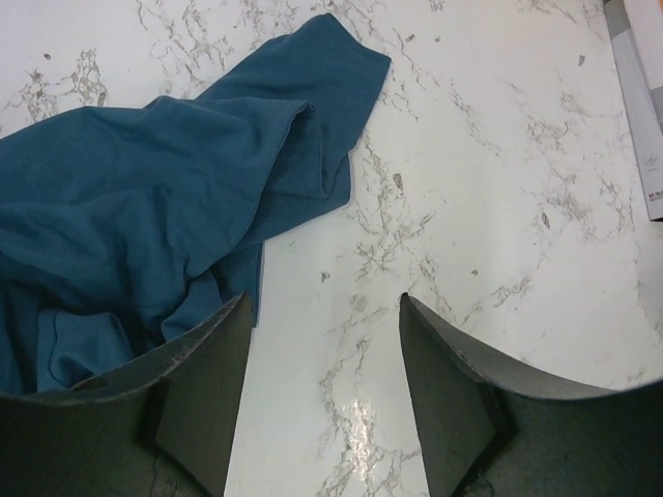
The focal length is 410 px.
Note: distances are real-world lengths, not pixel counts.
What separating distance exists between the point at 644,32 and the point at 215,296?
0.437 metres

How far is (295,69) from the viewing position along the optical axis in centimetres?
32.8

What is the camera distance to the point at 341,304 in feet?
0.991

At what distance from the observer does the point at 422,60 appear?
1.203ft

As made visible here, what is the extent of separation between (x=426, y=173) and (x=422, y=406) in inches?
9.98

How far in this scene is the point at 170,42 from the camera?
34.6 centimetres

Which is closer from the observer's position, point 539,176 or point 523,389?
point 523,389

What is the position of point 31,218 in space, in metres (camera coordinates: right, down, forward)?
(-0.173, -0.018, 0.233)

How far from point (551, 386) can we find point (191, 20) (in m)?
0.398

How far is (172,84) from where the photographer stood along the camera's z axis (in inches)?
13.24

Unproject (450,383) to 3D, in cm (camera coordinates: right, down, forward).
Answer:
(2.6, 2.9, 8.8)

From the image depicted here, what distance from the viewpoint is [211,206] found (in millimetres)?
274

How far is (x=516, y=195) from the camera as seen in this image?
34.0 centimetres

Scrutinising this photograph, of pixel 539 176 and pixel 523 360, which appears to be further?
pixel 539 176

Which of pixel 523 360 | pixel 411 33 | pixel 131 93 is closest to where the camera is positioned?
pixel 523 360

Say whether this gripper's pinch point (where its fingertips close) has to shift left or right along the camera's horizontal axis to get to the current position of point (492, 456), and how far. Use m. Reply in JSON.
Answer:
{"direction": "right", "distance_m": 0.029}

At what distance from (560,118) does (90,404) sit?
0.419 m

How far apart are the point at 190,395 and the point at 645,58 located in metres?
0.465

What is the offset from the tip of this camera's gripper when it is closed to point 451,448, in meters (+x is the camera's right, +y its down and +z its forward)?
(0.028, 0.023, -0.061)

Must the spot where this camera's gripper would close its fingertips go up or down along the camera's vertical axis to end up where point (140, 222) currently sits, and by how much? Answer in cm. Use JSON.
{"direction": "up", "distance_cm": 3.8}

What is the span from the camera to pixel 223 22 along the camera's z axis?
1.171ft

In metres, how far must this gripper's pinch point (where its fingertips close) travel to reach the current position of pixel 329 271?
0.159

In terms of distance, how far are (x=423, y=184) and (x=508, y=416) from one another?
29.0 centimetres

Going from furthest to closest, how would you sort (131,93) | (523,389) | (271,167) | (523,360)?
(131,93), (523,360), (271,167), (523,389)

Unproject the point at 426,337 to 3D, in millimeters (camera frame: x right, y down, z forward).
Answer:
(26, 23, 108)

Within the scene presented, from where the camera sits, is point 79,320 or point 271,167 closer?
point 79,320

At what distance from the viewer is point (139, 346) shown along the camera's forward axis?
9.68 inches
